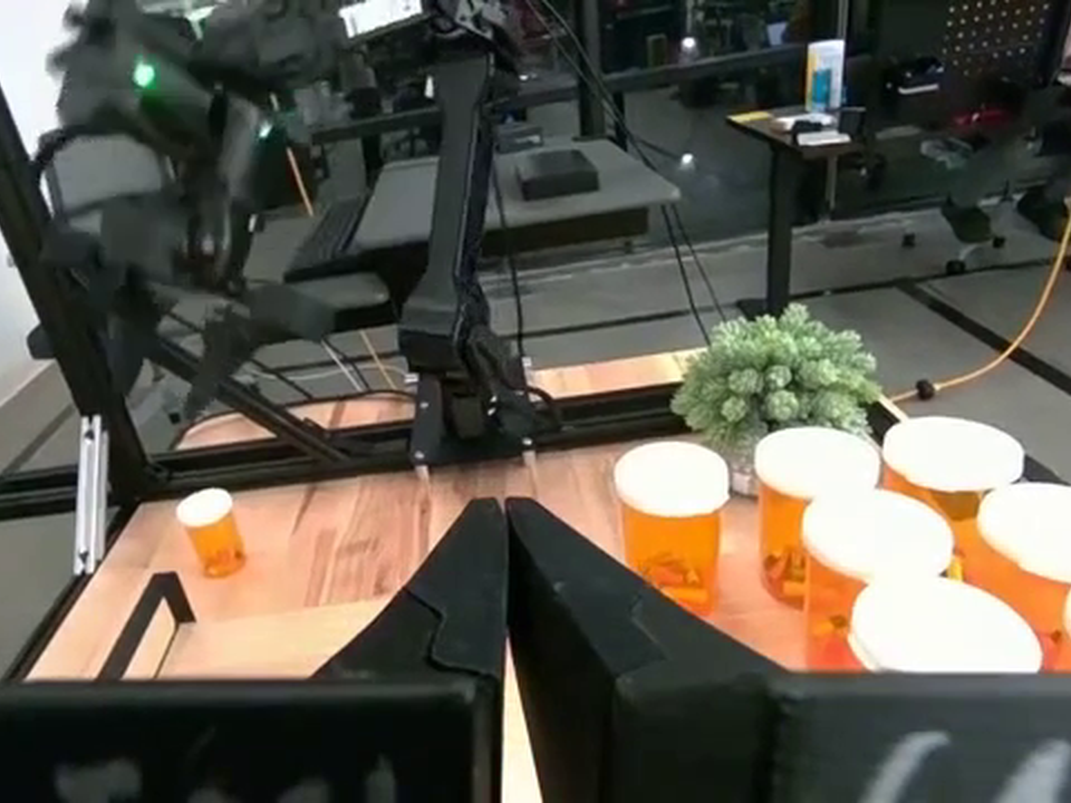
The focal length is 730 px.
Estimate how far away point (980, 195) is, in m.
2.851
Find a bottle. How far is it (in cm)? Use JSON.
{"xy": [826, 52], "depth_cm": 258.2}
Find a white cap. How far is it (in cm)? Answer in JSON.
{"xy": [931, 625], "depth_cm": 20.9}
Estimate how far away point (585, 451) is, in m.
0.710
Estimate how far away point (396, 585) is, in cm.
58.2
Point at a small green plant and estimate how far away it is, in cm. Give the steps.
Location: (782, 371)
Opposite edges: (673, 401), (874, 360)
Size in pixels = sqrt((874 - 673)**2 + (401 - 360)**2) = 205 px
Physical size ~ 15.8 cm
Distance from the camera = focal length * physical size / size in pixels = 730 * 15.8 / 205 = 56.3 cm
